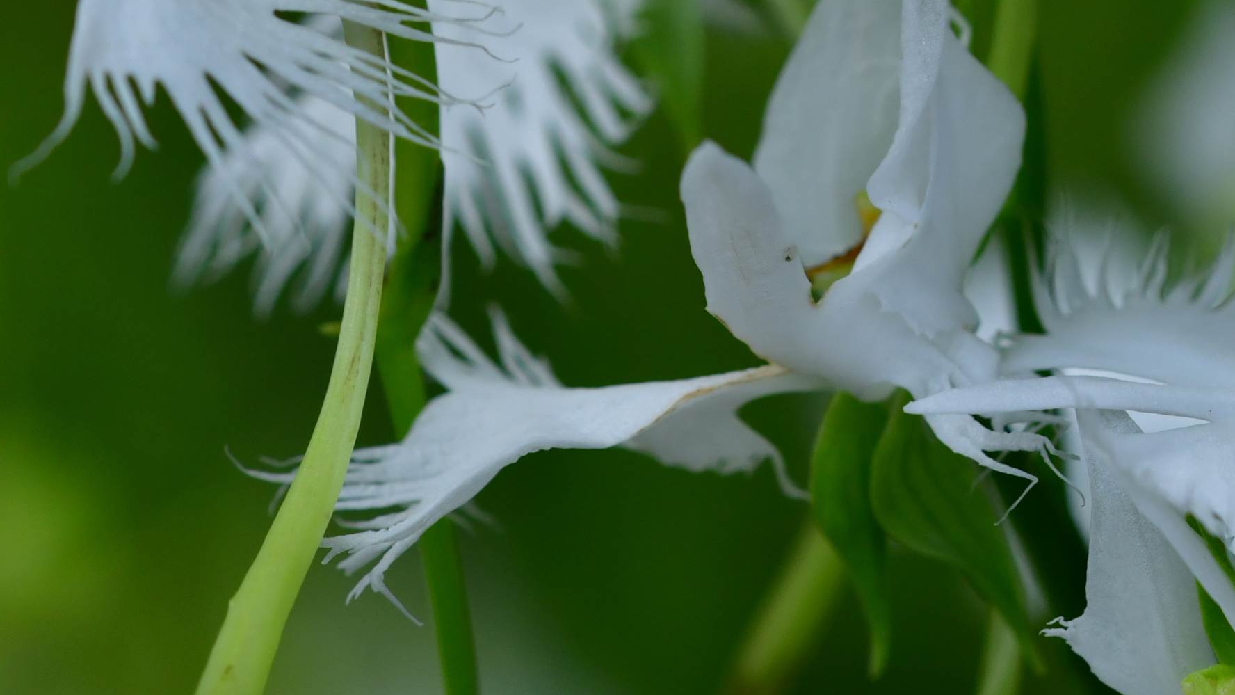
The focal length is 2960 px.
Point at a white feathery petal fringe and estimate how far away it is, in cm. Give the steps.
Position in the image: (526, 428)
Opposite edges: (345, 481), (804, 379)
Size in the image = √((804 − 345)² + (481 − 379)²) = 470 px
Real size ≈ 1.6 cm
Depth = focal length × real size ÷ size in the image = 2960 × 1.6 ÷ 470 = 10.1 cm
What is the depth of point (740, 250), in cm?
9.5
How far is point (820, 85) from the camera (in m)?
0.10
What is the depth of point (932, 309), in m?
0.10
